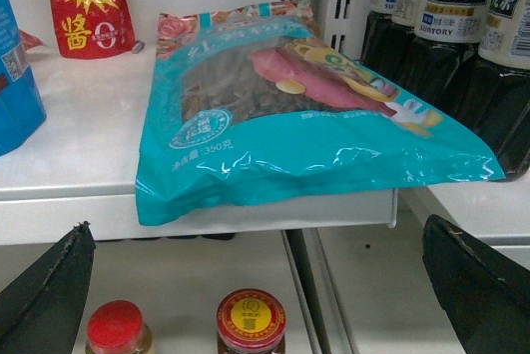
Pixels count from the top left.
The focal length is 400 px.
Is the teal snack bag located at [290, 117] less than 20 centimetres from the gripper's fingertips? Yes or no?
yes
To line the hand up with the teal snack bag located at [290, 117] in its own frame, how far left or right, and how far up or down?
right by 3.5 centimetres / down by 3.4 centimetres
